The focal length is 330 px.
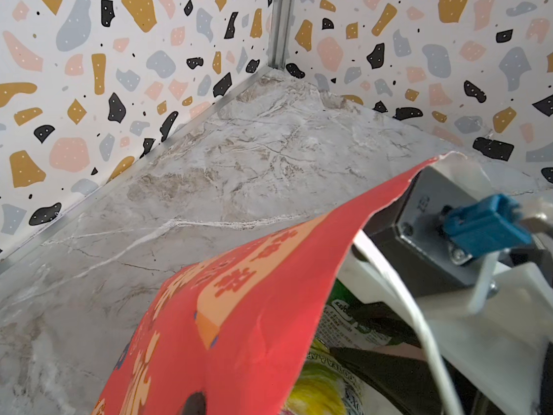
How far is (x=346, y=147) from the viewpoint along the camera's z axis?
582 mm

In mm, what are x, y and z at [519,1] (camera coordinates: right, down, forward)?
(326, -266, 555)

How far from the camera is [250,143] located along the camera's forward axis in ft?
1.850

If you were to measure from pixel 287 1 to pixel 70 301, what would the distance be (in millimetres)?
638

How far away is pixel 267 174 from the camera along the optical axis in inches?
20.54

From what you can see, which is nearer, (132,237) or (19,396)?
(19,396)

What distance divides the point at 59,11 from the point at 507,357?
0.462m

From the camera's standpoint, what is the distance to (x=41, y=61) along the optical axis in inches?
13.48

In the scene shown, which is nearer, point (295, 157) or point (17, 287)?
point (17, 287)

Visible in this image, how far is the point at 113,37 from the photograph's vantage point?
16.16 inches

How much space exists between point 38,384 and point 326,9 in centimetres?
72.5

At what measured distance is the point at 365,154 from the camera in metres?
0.577

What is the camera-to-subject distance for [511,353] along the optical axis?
0.490 feet

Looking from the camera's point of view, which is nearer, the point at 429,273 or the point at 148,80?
the point at 429,273

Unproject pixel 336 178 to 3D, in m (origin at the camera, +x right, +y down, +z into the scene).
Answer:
(0.085, -0.039, 0.534)

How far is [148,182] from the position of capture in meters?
0.482

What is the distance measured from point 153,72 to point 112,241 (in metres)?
0.252
